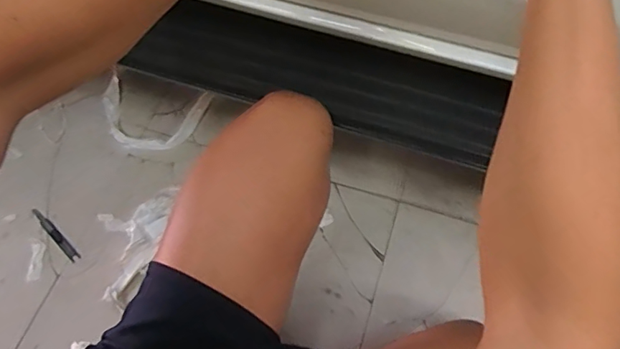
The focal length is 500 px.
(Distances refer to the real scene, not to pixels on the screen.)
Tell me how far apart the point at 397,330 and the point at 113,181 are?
69.1 cm

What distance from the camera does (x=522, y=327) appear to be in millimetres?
269

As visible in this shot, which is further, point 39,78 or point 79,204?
point 79,204

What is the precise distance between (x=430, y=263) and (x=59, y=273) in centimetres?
74.4

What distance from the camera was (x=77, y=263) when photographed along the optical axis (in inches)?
39.25

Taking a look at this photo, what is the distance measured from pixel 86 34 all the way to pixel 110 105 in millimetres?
969

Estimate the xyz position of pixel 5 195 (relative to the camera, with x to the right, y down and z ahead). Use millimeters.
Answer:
(-661, 46, 1077)

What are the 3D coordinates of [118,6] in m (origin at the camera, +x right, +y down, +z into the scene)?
(-0.109, -0.095, 0.282)

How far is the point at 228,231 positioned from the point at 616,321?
401 millimetres

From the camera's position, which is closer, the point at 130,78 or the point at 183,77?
the point at 183,77

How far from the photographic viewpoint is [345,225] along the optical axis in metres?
1.010

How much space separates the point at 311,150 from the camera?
0.598 metres

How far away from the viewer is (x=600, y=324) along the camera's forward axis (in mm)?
248

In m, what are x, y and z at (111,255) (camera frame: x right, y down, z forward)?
(-0.398, 0.162, 0.995)

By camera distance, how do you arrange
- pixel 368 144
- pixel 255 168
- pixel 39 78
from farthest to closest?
pixel 368 144 → pixel 255 168 → pixel 39 78

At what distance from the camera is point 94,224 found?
3.411 ft

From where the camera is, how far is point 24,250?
100.7 cm

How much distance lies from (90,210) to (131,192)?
0.094m

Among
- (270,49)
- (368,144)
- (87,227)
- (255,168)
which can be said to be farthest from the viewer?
(368,144)

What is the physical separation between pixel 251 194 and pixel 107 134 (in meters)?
0.725

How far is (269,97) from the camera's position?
631 millimetres

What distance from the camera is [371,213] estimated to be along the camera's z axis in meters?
1.043

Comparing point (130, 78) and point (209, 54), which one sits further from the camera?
point (130, 78)
